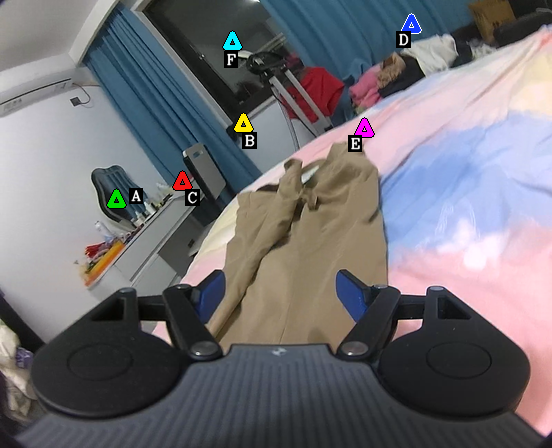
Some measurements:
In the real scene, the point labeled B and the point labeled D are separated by 4.5 feet, point to point.
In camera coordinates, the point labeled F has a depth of 5.2 feet.
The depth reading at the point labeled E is 1.7 feet.
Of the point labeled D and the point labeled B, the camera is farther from the point labeled B.
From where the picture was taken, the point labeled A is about 4.9 feet away.
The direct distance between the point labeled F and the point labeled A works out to 4.7 feet.
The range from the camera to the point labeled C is 6.4 feet.
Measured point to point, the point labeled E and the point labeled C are 5.7 feet apart.
